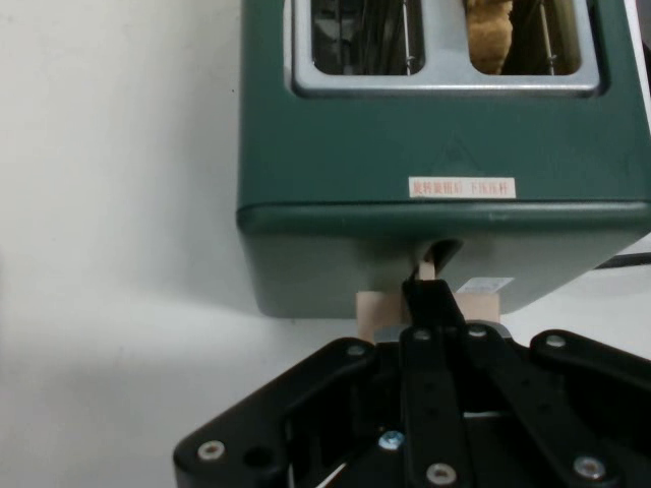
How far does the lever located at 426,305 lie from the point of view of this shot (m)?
0.176 metres.
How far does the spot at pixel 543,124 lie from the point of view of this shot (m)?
0.179 metres.
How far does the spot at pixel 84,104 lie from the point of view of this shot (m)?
0.350 metres.
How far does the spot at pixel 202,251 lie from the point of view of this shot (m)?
0.330 metres.
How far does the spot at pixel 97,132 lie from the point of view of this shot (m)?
0.346 metres.
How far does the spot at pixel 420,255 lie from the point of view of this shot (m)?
0.195 metres.
